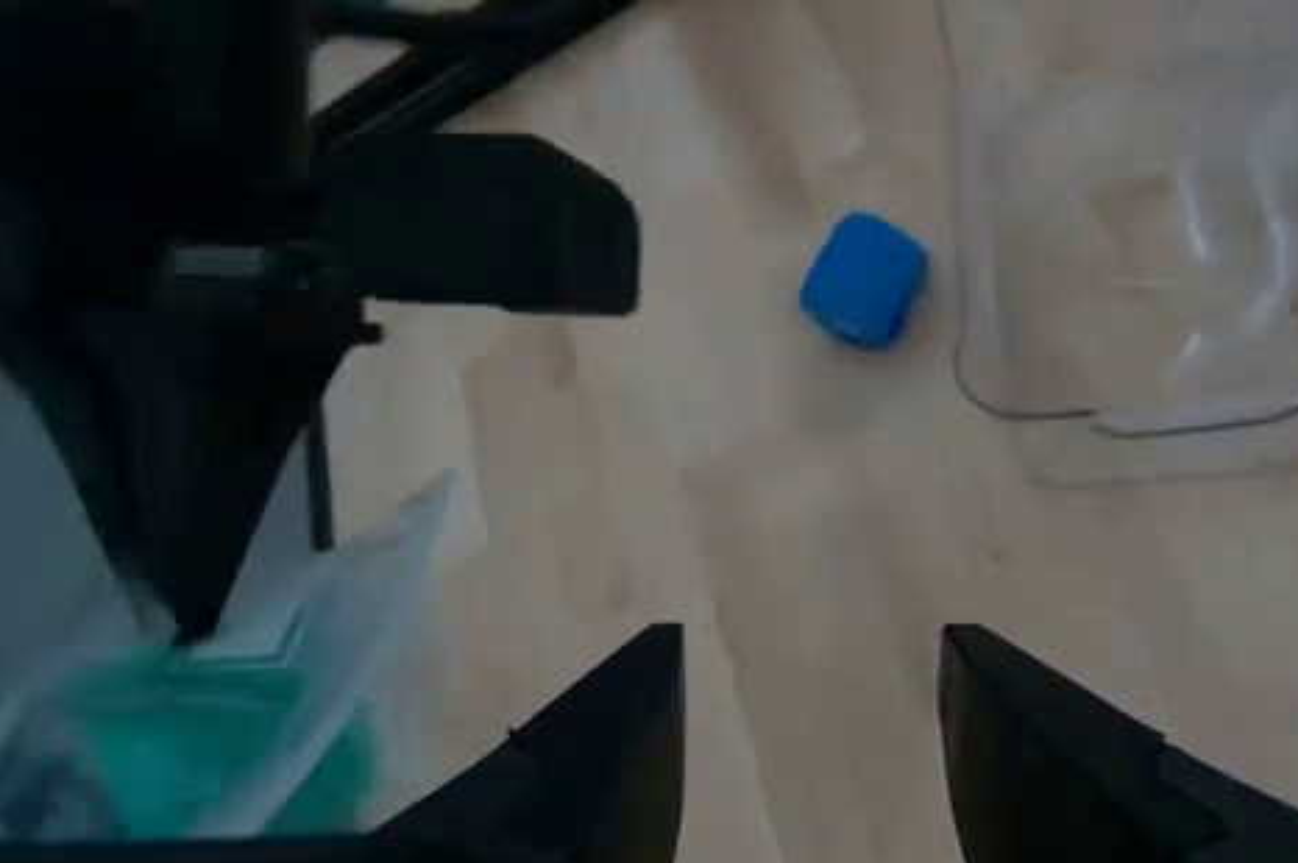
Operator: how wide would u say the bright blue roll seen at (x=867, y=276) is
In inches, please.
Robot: 2.1 in
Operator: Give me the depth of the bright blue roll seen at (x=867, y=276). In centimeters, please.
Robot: 45.7 cm
